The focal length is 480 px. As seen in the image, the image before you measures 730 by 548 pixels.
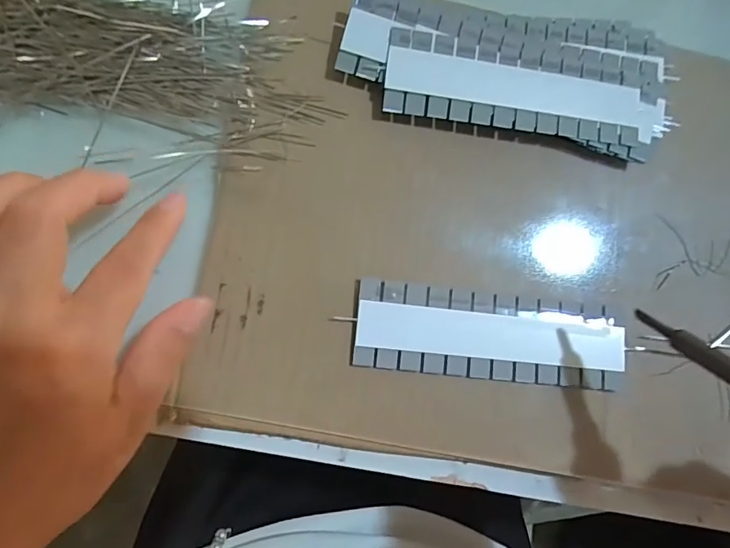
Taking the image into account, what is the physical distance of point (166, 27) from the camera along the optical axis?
22.3 cm

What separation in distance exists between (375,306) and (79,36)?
0.18 m

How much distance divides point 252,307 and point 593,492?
0.598ft

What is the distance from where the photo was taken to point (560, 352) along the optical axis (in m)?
0.22

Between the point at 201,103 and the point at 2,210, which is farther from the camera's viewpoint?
the point at 201,103

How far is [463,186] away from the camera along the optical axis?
0.814 ft

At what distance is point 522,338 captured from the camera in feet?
0.73

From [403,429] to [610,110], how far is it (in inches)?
7.21

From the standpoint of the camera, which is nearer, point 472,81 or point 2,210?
point 2,210

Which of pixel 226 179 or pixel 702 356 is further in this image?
pixel 226 179

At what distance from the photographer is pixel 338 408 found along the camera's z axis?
213mm

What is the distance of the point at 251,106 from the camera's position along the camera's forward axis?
0.749 ft

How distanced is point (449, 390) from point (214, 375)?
105 millimetres

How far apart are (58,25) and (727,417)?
1.178 feet

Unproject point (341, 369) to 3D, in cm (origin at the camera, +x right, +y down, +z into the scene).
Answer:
(-1.0, 4.2, 21.5)

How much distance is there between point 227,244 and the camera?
0.22 metres

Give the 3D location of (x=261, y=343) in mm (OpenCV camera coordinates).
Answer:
(-46, 31, 215)

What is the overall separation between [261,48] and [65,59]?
3.43 inches

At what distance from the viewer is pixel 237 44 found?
0.753ft

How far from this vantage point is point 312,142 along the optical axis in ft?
0.75

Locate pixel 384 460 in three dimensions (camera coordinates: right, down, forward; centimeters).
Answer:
(0.9, 8.5, 22.1)
